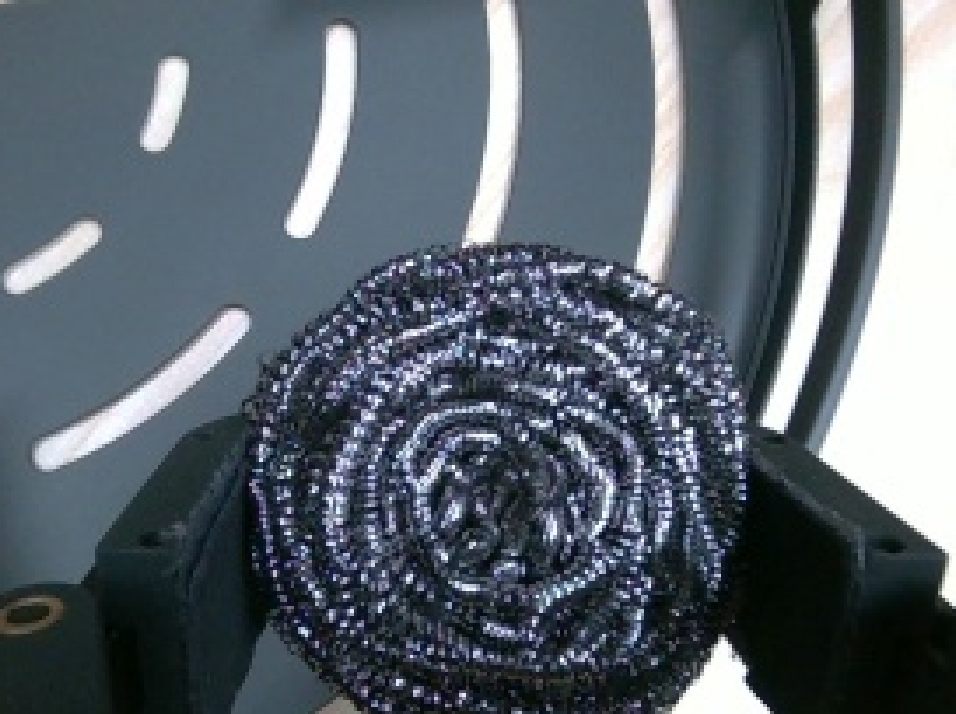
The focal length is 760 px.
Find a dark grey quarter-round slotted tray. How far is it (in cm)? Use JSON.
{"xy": [12, 85], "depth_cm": 18.2}
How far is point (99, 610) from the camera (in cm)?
6.8
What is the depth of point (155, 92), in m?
0.183
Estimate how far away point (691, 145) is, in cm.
18.6
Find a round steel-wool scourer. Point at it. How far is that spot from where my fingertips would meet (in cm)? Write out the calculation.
Where the fingertips would meet: pixel (478, 470), depth ~ 11.4 cm
Round steel-wool scourer: pixel (499, 456), depth ~ 8.1 cm
Forward = object depth - fingertip depth = 8.1 - 11.4 = -3.3 cm
Right of the fingertips ~ -0.1 cm
Down from the fingertips ~ -0.4 cm
Total distance = sqrt(forward**2 + right**2 + down**2) = sqrt((-3.3)**2 + (-0.1)**2 + (-0.4)**2) = 3.3 cm
